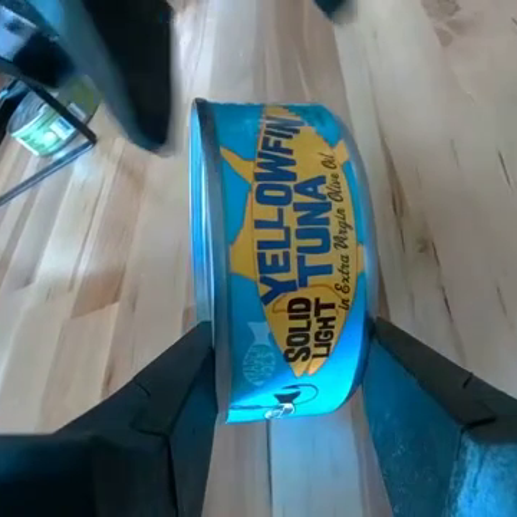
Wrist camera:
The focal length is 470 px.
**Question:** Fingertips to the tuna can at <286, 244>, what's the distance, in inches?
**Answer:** Roughly 1.2 inches.

